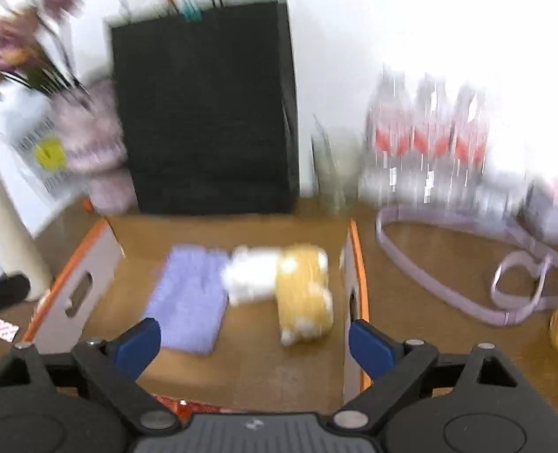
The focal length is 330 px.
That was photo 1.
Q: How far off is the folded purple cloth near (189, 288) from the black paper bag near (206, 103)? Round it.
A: 0.24 metres.
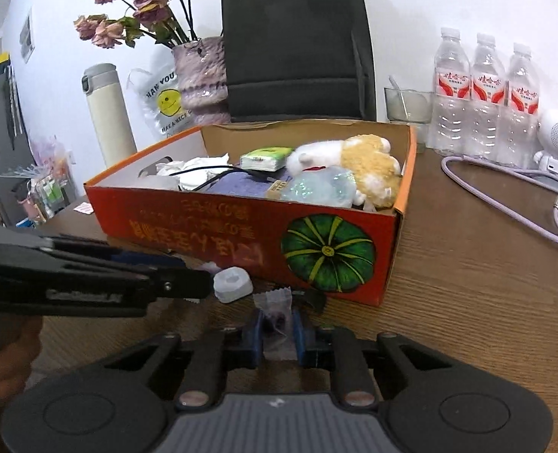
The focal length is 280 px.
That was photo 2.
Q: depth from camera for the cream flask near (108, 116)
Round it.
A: 0.38 metres.
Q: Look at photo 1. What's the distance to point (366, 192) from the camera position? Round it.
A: 0.53 metres.
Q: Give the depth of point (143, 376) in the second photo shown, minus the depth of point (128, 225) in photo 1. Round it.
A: -0.36 metres.
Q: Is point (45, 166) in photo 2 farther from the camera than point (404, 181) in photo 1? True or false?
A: True.
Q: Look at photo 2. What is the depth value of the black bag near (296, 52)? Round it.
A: 0.39 metres.
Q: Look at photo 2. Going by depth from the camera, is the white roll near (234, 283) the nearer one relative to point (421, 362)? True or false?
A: False.
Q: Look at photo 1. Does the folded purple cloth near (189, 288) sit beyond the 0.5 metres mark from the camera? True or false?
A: False.
